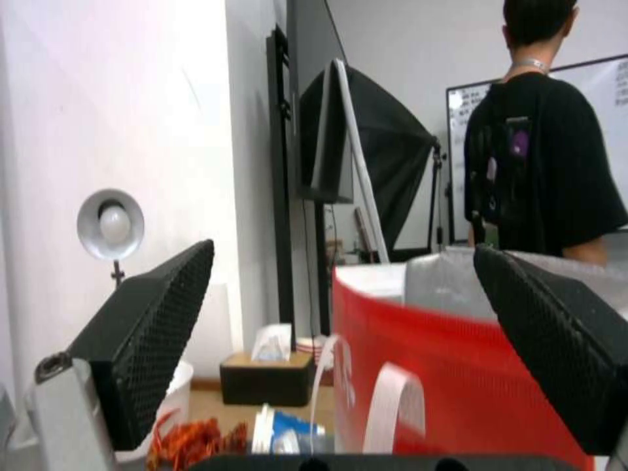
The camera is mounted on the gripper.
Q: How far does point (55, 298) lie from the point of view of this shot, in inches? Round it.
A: 42
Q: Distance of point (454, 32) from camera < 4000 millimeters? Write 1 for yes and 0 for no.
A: 1
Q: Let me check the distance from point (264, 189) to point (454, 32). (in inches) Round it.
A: 87
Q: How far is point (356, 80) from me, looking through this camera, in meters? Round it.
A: 1.27
